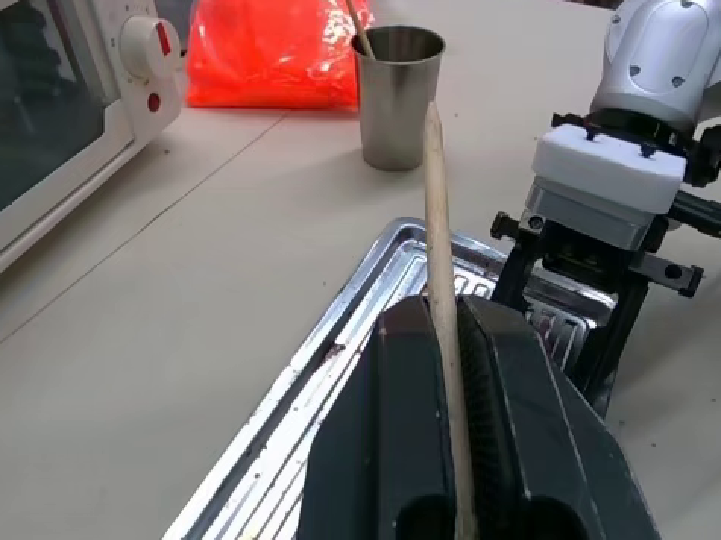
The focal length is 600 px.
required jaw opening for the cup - 5.1 centimetres
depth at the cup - 40.0 centimetres
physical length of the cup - 10.6 centimetres
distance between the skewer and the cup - 32.7 centimetres
